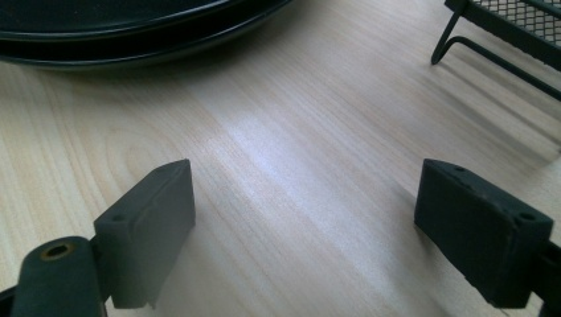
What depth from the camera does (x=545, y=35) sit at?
148mm

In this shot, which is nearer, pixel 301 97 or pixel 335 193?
pixel 335 193

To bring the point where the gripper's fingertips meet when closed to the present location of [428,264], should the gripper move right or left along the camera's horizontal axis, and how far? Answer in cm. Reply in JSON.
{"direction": "right", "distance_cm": 4.0}

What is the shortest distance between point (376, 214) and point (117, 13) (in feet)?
0.446

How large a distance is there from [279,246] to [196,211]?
0.108 feet

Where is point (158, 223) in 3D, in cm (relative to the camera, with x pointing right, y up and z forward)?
(-2.8, -1.5, 6.7)

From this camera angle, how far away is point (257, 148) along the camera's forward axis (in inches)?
4.61

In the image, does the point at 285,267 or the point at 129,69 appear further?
the point at 129,69

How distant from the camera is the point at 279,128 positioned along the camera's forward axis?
0.121 m

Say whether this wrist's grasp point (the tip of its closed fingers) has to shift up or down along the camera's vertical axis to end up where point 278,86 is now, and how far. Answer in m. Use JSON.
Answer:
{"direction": "up", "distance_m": 0.040}

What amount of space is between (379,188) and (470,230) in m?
0.040

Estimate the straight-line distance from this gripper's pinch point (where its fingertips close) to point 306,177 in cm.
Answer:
0.2

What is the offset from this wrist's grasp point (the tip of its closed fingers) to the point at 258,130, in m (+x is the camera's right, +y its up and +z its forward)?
(-0.018, 0.018, 0.009)

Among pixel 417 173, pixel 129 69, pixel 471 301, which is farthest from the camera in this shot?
pixel 129 69

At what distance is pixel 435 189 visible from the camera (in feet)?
0.263

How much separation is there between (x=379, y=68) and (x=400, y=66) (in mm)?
10

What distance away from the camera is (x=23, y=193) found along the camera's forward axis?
10.9 centimetres

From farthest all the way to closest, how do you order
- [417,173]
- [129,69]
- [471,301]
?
1. [129,69]
2. [417,173]
3. [471,301]

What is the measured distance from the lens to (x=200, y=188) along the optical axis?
10.9cm

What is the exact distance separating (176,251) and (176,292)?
24 mm

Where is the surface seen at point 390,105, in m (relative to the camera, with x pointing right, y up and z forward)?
(0.049, 0.023, 0.127)

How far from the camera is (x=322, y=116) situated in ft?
0.407

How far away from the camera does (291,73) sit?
0.137 m

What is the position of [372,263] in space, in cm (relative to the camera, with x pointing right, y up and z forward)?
(3.1, -3.5, 9.5)

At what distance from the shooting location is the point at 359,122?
0.123m

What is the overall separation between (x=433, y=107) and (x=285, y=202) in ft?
0.259
